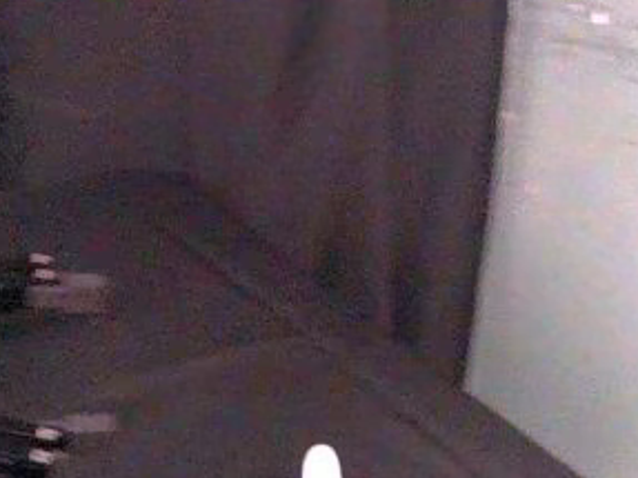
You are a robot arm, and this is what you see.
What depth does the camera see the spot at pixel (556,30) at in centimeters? 81.4 cm
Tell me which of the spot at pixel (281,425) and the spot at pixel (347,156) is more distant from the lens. The spot at pixel (347,156)
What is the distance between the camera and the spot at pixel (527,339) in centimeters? 92.9 cm
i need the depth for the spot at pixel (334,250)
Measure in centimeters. 93.5 cm
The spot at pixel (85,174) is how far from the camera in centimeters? 83.9 cm
